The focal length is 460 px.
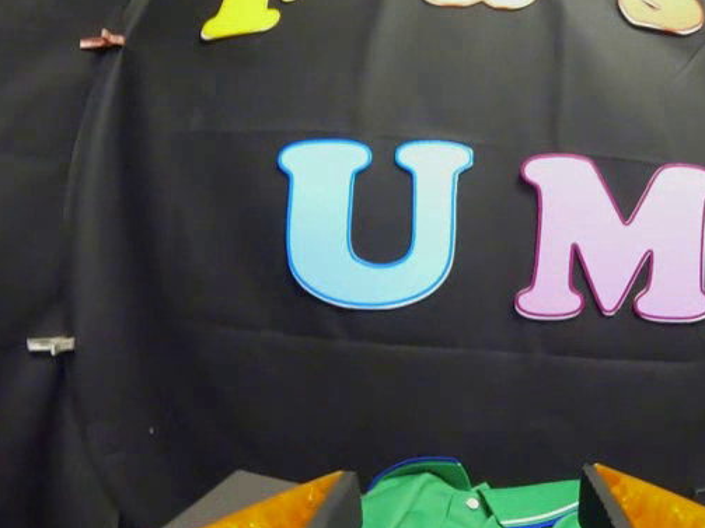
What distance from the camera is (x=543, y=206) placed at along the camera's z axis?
0.69 m

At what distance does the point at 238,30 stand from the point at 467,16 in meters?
0.45

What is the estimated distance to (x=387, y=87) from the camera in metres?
0.74

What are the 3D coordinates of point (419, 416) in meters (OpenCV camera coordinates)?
(0.104, 0.296, 0.733)

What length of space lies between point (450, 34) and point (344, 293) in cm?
55.5

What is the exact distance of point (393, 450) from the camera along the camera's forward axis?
74.4 centimetres

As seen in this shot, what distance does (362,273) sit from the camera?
0.75m

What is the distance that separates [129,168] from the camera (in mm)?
847

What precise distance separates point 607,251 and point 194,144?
30.36 inches

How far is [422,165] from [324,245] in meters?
0.22

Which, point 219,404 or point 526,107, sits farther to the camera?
point 219,404

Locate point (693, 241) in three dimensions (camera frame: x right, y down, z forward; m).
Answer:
(0.567, -0.051, 0.621)

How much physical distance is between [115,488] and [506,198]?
108.7 centimetres

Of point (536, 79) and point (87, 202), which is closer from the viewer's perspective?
point (536, 79)

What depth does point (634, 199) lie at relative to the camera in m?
0.65

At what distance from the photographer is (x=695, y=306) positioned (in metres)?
0.62

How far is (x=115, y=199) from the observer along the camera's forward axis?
0.85 metres

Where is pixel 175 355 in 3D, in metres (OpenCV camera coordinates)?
(-0.351, 0.191, 0.831)

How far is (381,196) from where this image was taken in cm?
74.1

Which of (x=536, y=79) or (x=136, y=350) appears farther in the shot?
(x=136, y=350)

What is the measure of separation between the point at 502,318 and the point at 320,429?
1.284 ft
